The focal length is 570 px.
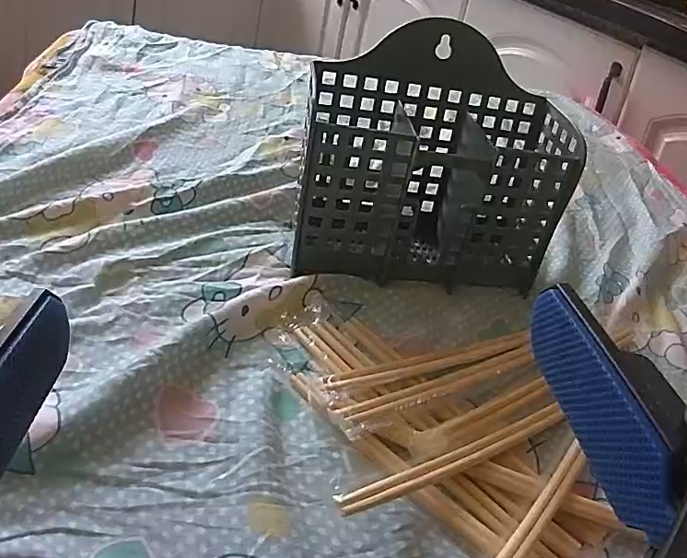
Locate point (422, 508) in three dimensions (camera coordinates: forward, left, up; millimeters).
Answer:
(242, -36, -106)

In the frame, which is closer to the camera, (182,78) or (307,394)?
(307,394)

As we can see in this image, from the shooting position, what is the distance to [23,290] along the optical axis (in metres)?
0.29

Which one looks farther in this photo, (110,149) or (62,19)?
(62,19)

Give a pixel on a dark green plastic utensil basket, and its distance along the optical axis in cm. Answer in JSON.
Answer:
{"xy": [436, 171], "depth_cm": 34.0}

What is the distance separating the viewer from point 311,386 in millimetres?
289

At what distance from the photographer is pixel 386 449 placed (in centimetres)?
26.5

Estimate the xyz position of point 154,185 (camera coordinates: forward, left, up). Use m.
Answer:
(0.399, 0.139, 0.066)

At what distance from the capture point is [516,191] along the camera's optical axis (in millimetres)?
341

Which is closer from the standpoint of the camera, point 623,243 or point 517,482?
point 517,482

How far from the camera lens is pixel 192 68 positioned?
23.71 inches

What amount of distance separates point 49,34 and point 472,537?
61.05 inches

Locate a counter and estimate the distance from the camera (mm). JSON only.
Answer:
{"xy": [145, 480], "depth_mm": 227}

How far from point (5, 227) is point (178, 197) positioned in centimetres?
12.7

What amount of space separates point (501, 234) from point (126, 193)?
25.9 centimetres

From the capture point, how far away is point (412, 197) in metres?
0.34

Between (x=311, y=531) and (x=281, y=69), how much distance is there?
22.87 inches

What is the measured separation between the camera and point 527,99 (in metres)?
0.38

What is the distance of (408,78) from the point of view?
0.36 m
